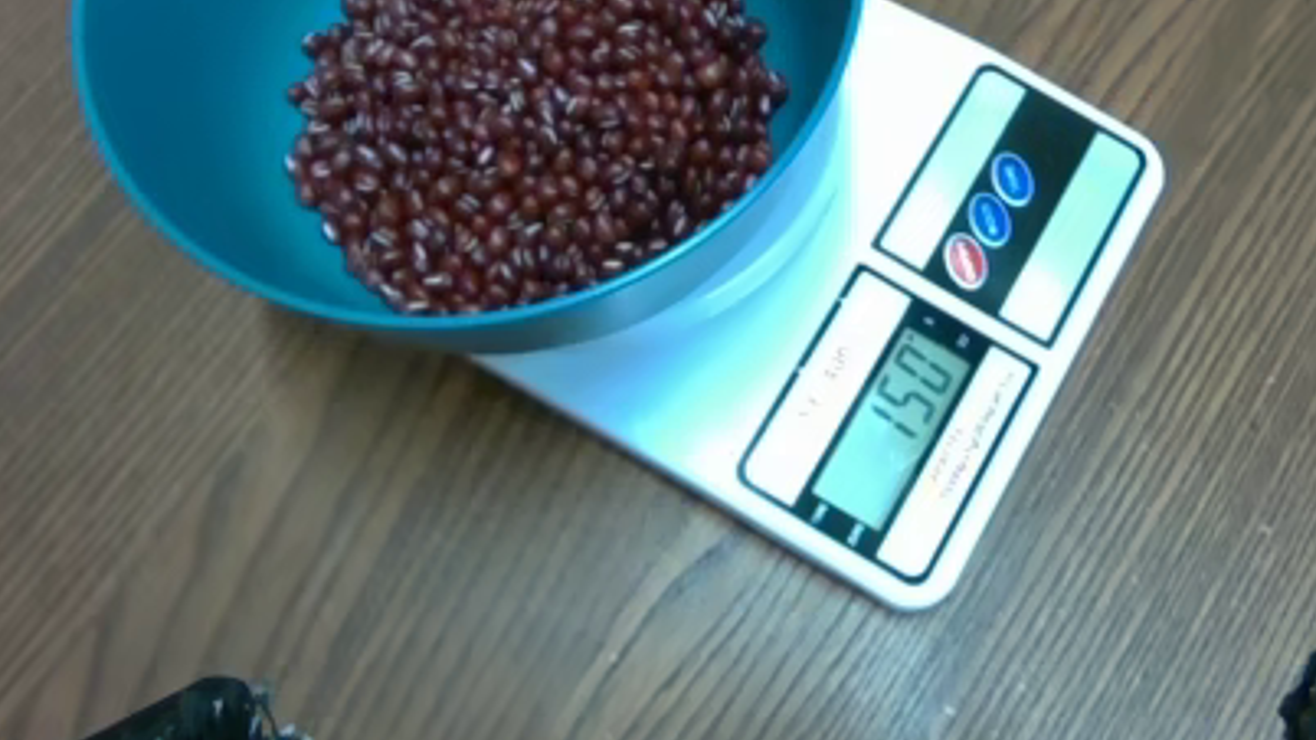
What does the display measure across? around 21 millimetres
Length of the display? around 51 millimetres
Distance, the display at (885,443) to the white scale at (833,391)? around 19 millimetres
